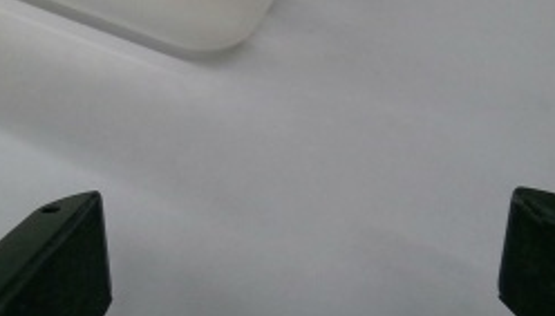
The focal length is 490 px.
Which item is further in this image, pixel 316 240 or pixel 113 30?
pixel 113 30

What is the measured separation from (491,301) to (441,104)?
83 millimetres

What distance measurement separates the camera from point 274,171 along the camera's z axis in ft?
0.52

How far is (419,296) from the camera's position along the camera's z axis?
5.50 inches

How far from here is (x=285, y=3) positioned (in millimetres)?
222

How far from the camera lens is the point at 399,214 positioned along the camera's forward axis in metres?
0.16

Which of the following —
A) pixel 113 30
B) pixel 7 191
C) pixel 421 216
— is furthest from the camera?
pixel 113 30

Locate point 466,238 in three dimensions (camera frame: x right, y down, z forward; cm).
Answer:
(6.0, 2.6, 15.6)

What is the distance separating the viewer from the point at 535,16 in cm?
25.4

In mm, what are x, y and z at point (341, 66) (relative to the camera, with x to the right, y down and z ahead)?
(26, -37, 201)

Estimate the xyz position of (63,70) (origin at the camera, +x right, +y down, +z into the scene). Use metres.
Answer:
(-0.075, -0.031, 0.170)

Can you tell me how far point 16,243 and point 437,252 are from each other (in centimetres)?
12.0

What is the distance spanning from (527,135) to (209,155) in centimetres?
12.6

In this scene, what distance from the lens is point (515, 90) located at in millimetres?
211

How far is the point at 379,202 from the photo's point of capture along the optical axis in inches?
6.25

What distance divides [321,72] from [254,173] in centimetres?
6.0

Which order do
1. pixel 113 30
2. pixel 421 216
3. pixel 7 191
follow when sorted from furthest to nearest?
pixel 113 30
pixel 421 216
pixel 7 191

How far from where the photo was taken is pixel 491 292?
0.14m

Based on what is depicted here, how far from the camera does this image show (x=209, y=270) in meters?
0.13

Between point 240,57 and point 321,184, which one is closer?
point 321,184

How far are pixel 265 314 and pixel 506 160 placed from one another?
11.2 cm

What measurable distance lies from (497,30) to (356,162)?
124mm

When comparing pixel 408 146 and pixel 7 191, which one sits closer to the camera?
pixel 7 191
